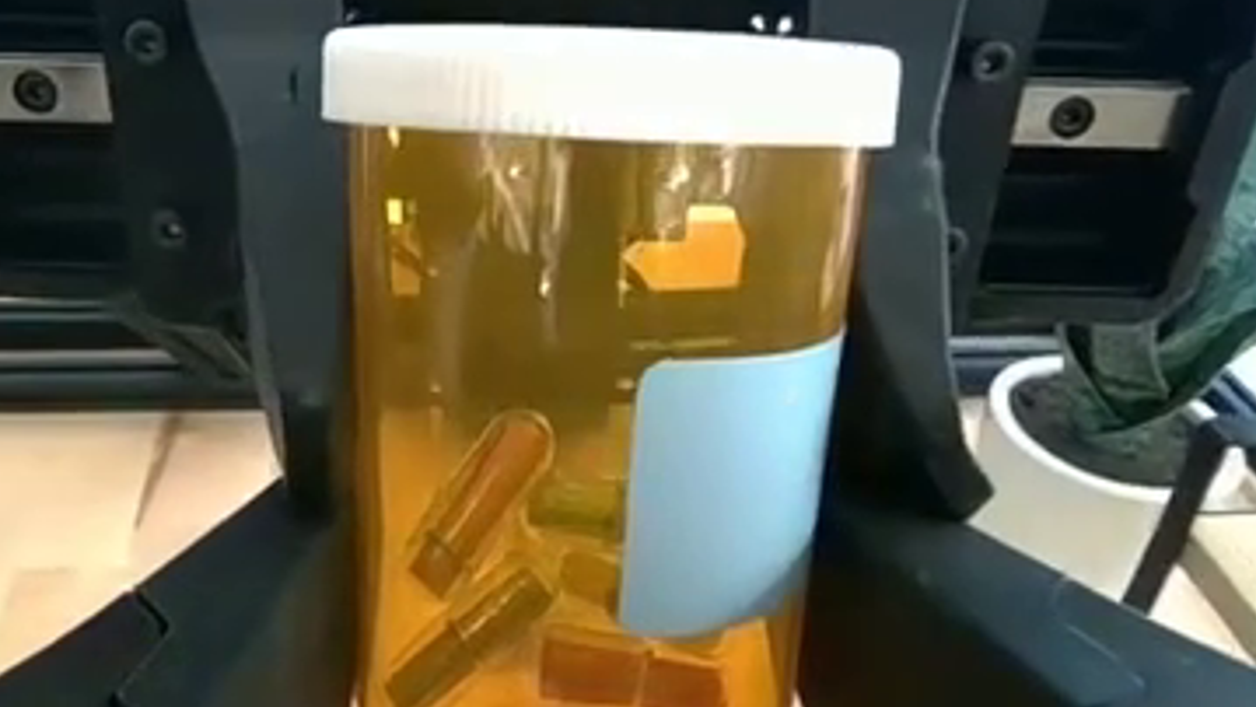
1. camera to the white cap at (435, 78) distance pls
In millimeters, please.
80
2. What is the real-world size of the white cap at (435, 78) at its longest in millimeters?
43
